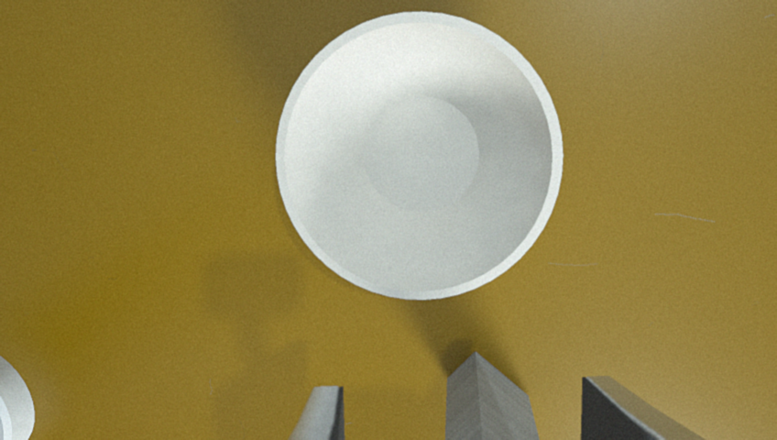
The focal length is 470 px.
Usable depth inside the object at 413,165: 0.042m
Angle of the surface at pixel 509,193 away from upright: 35 degrees
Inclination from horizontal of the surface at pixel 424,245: 53 degrees
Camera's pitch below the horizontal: 74 degrees
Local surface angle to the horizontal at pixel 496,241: 60 degrees
